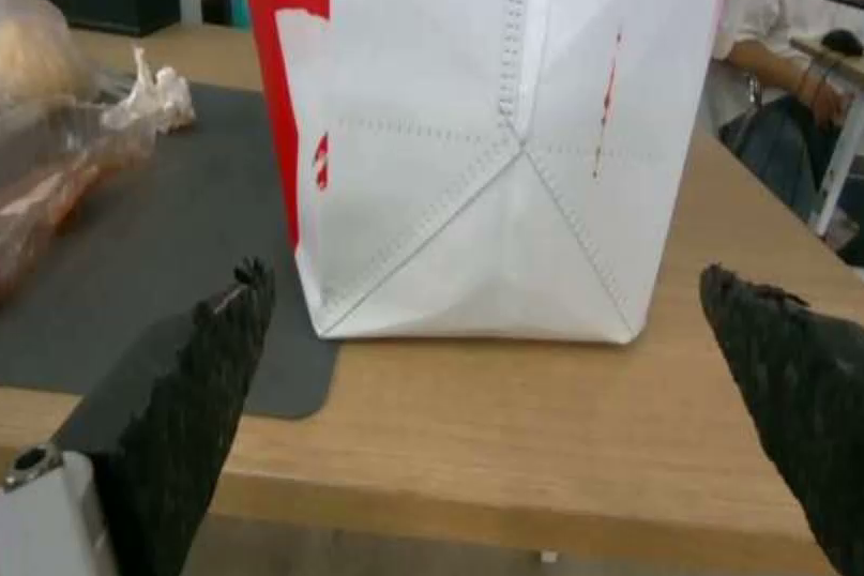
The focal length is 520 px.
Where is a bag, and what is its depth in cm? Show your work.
Position in the image: (469, 111)
Opposite edges: (272, 119), (694, 119)
Size in the image = 694 - 272 = 422 px
Real size: about 23.2 cm
Depth = focal length * real size / size in the image = 520 * 23.2 / 422 = 28.6 cm
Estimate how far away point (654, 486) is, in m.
0.250
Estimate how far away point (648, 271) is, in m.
0.310
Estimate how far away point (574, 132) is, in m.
0.269
